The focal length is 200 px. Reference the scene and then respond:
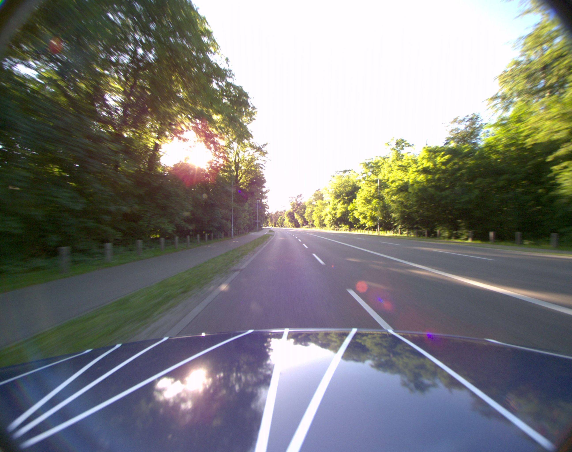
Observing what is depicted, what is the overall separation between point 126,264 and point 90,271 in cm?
141

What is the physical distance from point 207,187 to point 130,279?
47.7 feet

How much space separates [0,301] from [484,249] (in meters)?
18.6

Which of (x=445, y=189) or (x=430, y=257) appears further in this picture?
(x=445, y=189)

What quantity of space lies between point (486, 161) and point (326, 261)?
15825 mm

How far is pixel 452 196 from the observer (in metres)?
15.8

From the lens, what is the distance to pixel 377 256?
9967mm

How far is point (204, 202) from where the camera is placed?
59.1ft

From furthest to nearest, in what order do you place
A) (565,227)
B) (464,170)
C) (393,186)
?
1. (393,186)
2. (464,170)
3. (565,227)

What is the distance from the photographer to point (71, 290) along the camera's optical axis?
17.5ft

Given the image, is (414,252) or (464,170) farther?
(464,170)

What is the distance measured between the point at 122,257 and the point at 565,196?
2300 centimetres

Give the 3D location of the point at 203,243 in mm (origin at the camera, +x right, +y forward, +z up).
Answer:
(-7257, 17442, -1365)

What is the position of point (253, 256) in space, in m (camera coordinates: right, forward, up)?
(-1.91, 11.35, -1.58)

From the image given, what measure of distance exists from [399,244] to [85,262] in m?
17.7

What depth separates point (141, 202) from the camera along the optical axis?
1325 centimetres

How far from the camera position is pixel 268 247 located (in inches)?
631

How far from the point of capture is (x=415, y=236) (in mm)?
23223

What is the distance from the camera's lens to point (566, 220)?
38.9 feet

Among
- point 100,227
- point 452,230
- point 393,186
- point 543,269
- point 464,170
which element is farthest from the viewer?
point 393,186

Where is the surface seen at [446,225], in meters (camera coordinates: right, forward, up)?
(14.64, 18.45, 0.31)

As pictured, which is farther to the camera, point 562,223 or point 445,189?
point 445,189

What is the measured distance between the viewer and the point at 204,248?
14743 millimetres
